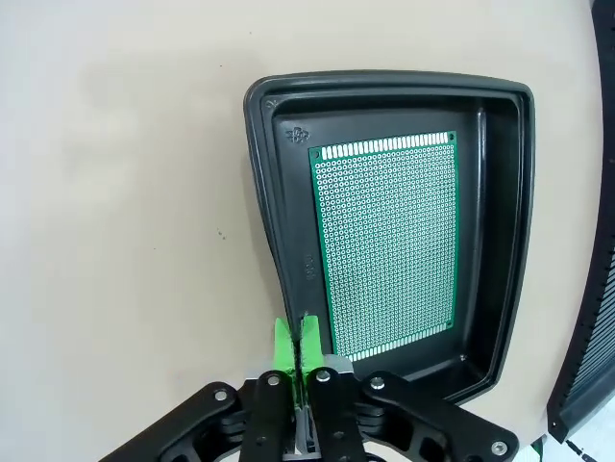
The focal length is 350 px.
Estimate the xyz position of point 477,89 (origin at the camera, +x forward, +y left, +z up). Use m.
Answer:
(0.125, -0.072, 0.061)

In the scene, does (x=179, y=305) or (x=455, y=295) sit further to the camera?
(x=455, y=295)

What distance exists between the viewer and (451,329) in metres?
0.186

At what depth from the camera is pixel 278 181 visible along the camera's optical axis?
0.119 meters

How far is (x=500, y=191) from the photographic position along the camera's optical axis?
158 mm

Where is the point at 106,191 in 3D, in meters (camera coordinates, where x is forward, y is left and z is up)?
(0.126, 0.082, 0.018)

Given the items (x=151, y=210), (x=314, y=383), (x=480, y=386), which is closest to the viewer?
(x=314, y=383)

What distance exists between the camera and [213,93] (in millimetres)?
128

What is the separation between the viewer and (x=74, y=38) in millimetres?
103

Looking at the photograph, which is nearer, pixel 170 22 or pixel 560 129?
pixel 170 22

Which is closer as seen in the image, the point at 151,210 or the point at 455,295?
the point at 151,210

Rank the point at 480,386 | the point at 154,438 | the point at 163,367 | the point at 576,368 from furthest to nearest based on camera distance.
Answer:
1. the point at 576,368
2. the point at 480,386
3. the point at 163,367
4. the point at 154,438

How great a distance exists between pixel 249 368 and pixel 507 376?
21.8 cm

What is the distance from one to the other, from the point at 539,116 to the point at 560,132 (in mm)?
28

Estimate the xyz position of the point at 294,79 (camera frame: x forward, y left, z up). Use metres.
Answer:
(0.107, 0.004, 0.051)

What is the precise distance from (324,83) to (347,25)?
0.048 meters

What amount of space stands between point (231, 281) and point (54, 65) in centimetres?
12.4

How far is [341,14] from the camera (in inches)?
5.14

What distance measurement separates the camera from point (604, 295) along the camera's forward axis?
229 mm

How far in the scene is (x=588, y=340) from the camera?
0.808 ft

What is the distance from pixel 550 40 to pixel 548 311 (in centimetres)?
20.7

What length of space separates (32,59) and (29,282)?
100 millimetres

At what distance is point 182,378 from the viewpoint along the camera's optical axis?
0.527 ft
